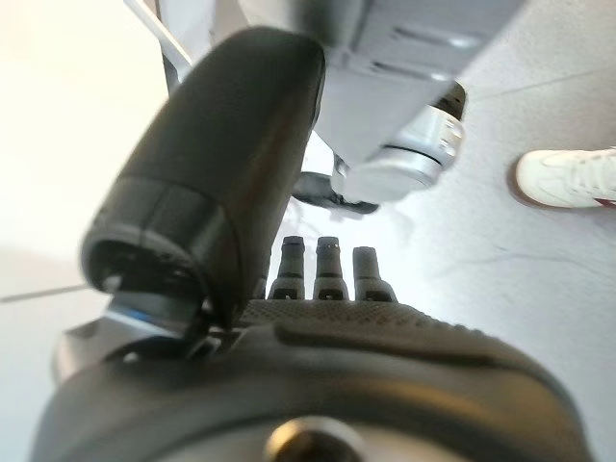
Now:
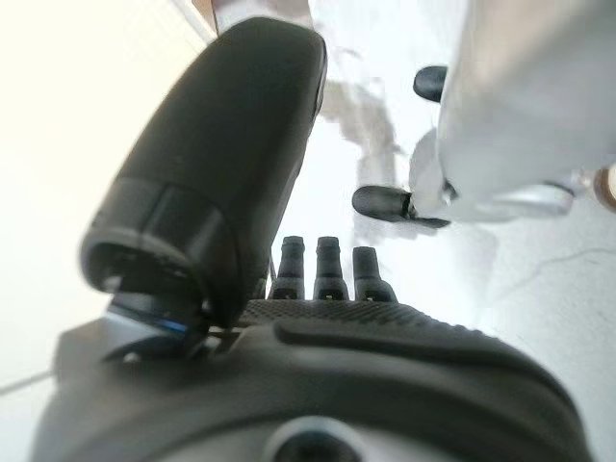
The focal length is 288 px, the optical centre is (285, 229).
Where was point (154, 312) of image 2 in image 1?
on the gripper
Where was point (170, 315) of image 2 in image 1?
on the gripper
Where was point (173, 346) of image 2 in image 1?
on the gripper
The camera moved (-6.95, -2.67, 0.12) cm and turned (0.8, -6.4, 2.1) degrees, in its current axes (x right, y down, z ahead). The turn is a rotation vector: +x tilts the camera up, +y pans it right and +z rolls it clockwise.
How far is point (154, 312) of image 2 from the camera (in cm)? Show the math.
Match in image 1: it moves with the camera, so can't triangulate
Depth ≈ 5.6 cm
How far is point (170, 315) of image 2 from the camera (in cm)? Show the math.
Match in image 1: it moves with the camera, so can't triangulate
Depth ≈ 5.6 cm
